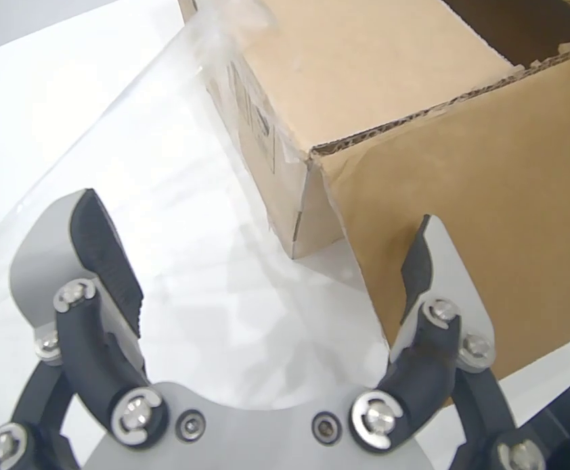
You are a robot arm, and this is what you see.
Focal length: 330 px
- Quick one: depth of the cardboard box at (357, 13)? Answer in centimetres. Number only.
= 14.1
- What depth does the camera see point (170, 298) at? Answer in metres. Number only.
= 0.259
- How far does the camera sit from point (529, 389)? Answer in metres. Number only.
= 0.252
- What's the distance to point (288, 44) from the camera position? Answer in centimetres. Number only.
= 13.5
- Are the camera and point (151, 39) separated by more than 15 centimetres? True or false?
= True
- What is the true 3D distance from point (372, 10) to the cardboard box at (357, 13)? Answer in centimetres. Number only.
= 0.7
